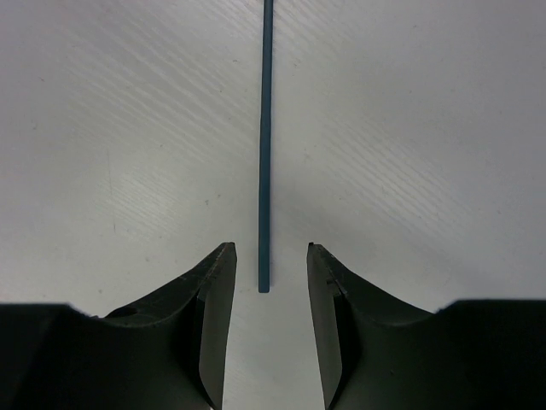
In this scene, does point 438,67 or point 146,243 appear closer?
point 438,67

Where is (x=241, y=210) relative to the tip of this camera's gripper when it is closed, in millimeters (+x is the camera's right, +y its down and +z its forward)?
(-16, -17, 42)

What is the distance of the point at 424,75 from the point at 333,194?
0.250 ft

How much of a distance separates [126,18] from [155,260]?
13.0 cm

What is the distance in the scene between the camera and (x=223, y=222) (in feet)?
0.63

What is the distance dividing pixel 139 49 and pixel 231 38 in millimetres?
47

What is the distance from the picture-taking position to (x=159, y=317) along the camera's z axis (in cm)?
6.9

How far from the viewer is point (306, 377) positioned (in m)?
0.22

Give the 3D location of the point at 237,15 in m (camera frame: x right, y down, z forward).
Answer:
(-0.016, -0.091, 0.163)

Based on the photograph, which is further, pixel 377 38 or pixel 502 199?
pixel 502 199

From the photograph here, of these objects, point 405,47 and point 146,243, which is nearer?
point 405,47

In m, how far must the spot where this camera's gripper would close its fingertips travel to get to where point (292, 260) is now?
0.05

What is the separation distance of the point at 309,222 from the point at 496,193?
0.352 ft

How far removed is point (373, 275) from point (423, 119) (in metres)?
0.09

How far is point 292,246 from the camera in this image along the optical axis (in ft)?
0.65

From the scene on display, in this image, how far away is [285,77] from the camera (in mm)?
171

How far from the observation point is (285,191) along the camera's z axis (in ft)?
0.62

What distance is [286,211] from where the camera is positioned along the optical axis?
0.19 metres

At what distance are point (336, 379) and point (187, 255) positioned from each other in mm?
136

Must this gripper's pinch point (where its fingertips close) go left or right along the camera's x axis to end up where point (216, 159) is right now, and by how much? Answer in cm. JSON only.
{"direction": "left", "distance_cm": 2.9}

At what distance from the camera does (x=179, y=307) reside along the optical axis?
0.08 meters

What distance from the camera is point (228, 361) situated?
221 mm

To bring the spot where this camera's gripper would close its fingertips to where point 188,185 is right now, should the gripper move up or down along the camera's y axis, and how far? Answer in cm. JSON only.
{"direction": "up", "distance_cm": 3.1}

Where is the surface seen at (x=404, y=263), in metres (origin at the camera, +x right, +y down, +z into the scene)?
(0.081, 0.036, 0.201)

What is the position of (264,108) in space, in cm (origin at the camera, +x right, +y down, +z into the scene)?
(-0.3, -4.9, 17.4)
